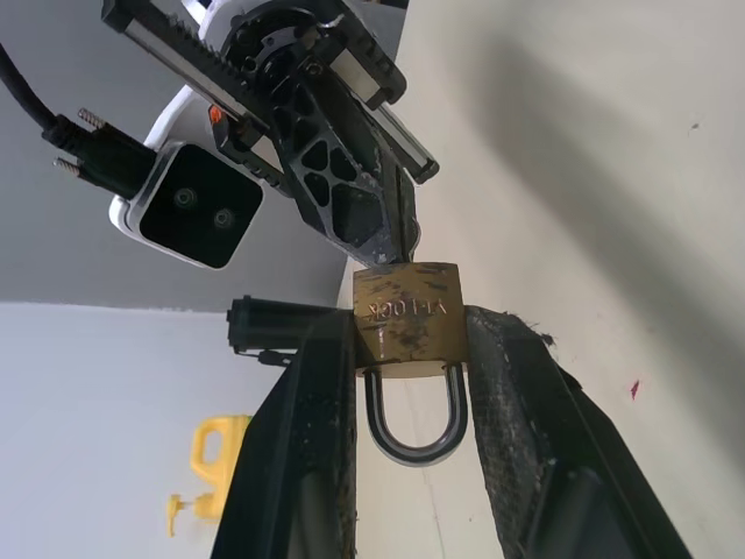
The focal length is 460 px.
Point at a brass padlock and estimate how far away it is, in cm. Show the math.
Pixel: (410, 313)
Edges: (407, 263), (417, 464)
Apparent span = sqrt((417 - 407)^2 + (464 - 263)^2) = 201 px
Real span: about 4.3 cm
Depth = focal length * real span / apparent span = 460 * 4.3 / 201 = 9.8 cm
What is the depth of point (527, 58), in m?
0.25
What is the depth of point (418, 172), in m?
0.19
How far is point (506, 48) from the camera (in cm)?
27.2
